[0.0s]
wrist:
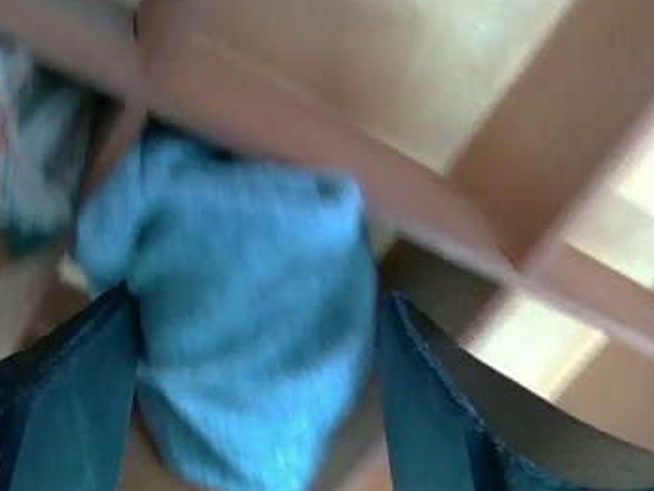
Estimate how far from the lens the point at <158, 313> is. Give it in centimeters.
12.5 centimeters
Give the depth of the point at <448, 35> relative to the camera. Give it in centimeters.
16.5 centimeters
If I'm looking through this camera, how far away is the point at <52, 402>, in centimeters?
9.3 centimeters
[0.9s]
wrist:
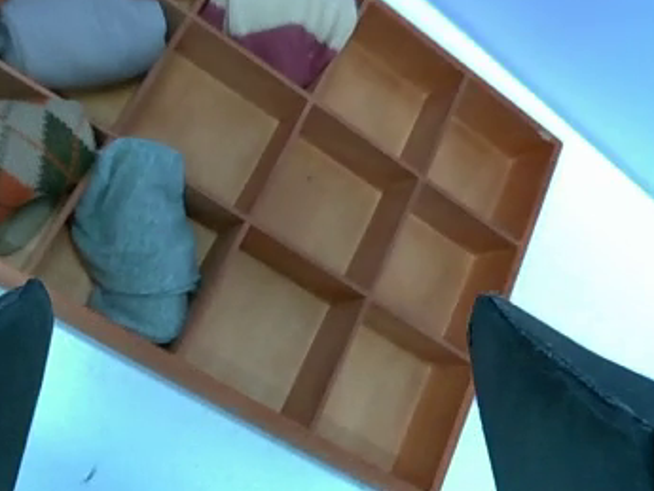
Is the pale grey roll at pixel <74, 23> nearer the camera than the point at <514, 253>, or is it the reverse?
the pale grey roll at pixel <74, 23>
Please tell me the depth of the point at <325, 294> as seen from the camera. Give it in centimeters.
45.1 centimeters
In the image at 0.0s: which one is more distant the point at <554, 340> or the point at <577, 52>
the point at <554, 340>
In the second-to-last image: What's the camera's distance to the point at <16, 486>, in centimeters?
8.2 centimeters
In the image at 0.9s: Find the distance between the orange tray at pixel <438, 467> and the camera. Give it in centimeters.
43.3 centimeters
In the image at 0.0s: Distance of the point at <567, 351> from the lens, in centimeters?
22.7 centimeters
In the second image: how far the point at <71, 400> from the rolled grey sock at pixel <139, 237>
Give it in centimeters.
10.0 centimeters
